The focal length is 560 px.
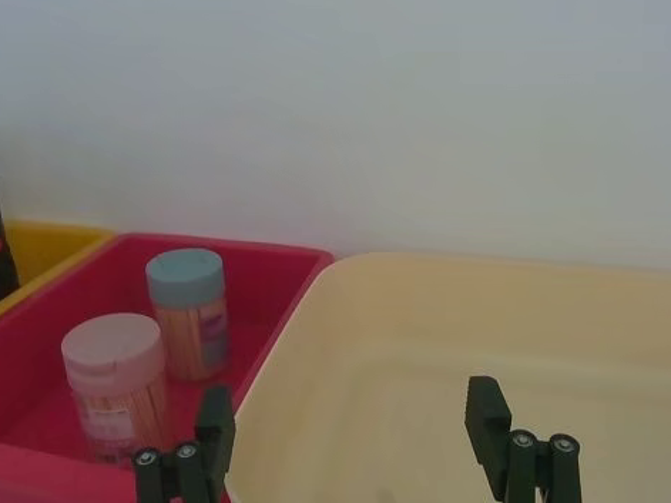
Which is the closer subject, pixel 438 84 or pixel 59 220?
pixel 438 84

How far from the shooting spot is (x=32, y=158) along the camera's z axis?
0.450 m

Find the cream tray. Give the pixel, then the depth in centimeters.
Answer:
(552, 346), 37.9 centimeters

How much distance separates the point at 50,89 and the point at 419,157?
28.3 centimetres

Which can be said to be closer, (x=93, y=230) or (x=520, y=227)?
(x=520, y=227)

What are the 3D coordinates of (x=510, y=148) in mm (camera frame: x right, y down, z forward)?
(110, -64, 357)

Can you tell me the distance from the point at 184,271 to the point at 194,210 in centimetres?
9.8

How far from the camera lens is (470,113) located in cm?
35.3

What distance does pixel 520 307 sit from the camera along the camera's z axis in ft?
1.232

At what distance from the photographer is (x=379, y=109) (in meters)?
0.367

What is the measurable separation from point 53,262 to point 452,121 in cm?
34.0

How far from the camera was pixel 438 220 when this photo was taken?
38.7 cm

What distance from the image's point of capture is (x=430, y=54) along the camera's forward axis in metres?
0.345

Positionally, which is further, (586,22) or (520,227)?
(520,227)

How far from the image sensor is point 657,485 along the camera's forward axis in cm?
28.9

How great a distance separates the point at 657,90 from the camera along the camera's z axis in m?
0.332

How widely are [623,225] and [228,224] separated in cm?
27.7

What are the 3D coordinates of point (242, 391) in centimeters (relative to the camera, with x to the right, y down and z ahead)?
(-4.4, 6.7, 26.4)
